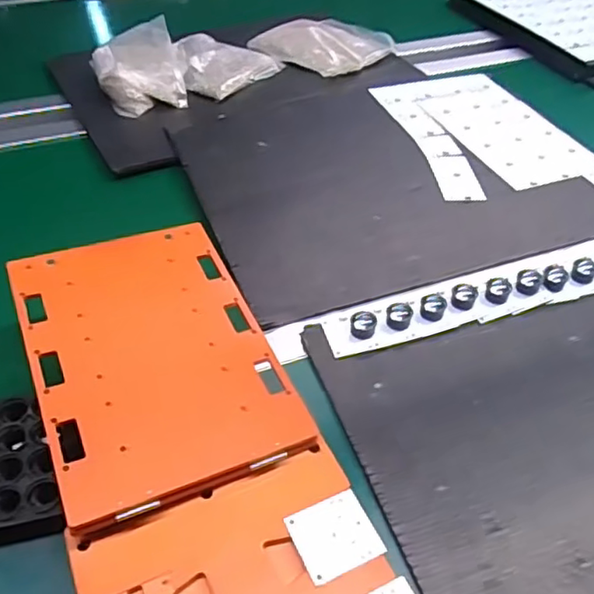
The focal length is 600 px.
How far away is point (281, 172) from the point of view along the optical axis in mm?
689

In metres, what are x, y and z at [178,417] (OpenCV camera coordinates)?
(-0.077, 0.078, 0.392)

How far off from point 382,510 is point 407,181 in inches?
15.60

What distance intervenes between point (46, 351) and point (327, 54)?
63.2cm

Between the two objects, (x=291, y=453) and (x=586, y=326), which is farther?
(x=586, y=326)

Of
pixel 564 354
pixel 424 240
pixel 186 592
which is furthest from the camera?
pixel 424 240

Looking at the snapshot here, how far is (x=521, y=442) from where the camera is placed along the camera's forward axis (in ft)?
1.44

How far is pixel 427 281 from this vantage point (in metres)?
0.58

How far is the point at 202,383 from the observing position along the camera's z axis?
0.41 m

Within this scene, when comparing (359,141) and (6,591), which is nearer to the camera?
(6,591)

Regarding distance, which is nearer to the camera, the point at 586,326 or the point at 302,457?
the point at 302,457

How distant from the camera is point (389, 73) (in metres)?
0.88

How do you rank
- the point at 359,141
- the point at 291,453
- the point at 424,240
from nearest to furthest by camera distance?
1. the point at 291,453
2. the point at 424,240
3. the point at 359,141

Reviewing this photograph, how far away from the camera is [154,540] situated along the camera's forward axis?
0.36m

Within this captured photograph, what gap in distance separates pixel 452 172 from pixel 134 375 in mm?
449

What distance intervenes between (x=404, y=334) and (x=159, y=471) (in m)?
0.24

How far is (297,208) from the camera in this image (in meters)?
0.65

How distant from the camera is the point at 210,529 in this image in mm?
364

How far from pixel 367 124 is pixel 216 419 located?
498 millimetres

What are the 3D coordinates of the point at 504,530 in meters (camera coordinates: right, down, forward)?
(0.138, 0.155, 0.399)

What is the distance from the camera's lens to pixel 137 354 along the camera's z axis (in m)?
0.43

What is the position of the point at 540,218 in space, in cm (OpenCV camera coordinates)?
(25.8, -8.3, 63.8)

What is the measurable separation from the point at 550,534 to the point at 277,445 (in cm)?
18.9
